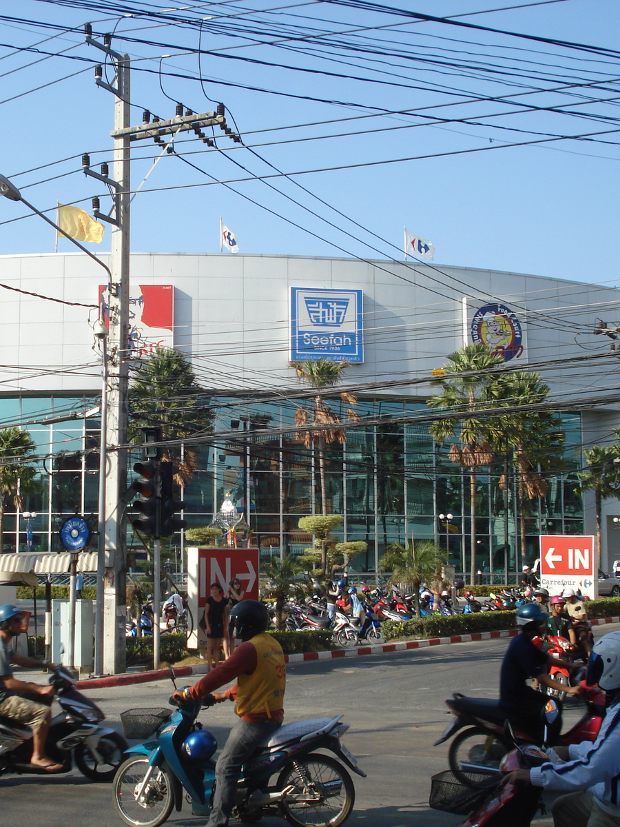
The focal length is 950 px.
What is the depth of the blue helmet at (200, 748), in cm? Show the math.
Edges: (182, 746), (217, 746)
Actual size: about 24.5 cm
Size in pixels = 217 - 182 = 35 px
Depth = focal length * actual size / size in pixels = 950 * 24.5 / 35 = 665.0 cm
